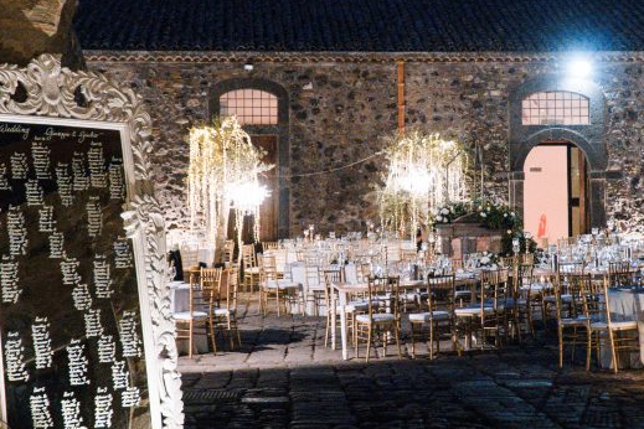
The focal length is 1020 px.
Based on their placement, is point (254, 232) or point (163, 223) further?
point (254, 232)

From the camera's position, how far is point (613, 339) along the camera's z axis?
865 centimetres

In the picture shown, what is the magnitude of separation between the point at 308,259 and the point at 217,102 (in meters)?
5.19

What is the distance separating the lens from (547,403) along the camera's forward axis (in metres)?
7.17

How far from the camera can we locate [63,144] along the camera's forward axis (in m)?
4.93

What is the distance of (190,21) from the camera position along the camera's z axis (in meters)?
19.2

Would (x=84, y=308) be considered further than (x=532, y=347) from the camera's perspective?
No

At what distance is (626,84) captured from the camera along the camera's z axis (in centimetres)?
1869

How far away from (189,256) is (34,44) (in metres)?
10.3

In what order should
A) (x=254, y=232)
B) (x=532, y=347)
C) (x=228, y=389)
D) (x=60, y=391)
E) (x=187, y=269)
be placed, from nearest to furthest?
(x=60, y=391) → (x=228, y=389) → (x=532, y=347) → (x=187, y=269) → (x=254, y=232)

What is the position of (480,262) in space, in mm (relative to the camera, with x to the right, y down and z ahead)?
(1878, 563, 12020)

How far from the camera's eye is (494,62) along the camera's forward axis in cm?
1849

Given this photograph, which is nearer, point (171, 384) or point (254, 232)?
point (171, 384)

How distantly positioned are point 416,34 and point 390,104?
1.54 metres

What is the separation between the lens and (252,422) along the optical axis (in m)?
6.59

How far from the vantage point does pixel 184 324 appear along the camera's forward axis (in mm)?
10828

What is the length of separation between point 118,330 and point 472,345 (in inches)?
233

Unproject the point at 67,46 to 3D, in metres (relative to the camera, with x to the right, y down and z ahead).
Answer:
(-1.35, -0.90, 5.47)

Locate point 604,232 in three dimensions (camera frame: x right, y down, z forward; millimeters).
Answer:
(5087, 325, 18164)

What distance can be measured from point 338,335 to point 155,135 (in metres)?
8.02

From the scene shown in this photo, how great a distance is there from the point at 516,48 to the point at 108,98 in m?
14.3

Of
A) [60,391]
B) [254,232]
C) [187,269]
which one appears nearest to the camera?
[60,391]

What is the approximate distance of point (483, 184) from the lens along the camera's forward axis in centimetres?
1855
